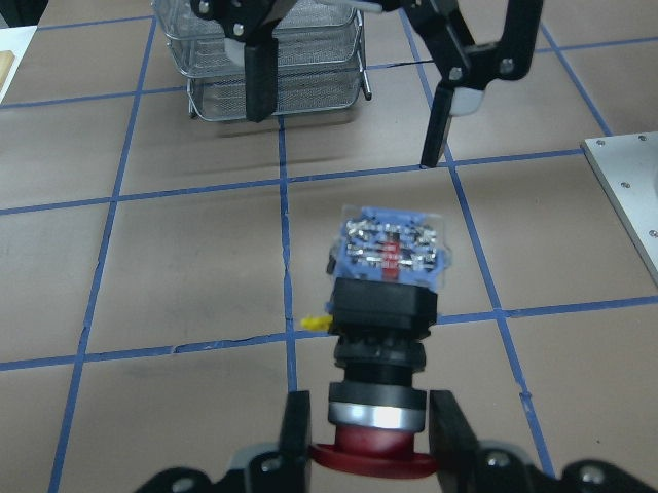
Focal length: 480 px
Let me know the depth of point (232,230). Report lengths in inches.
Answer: It's 24.7 inches away.
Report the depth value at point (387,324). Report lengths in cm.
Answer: It's about 14.0 centimetres away.
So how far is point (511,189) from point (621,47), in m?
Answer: Roughly 0.398 metres in a straight line.
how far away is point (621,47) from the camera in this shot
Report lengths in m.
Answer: That's 0.807 metres.
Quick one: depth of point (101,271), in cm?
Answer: I'd estimate 60.1 centimetres.
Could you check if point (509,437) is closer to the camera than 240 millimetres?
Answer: No
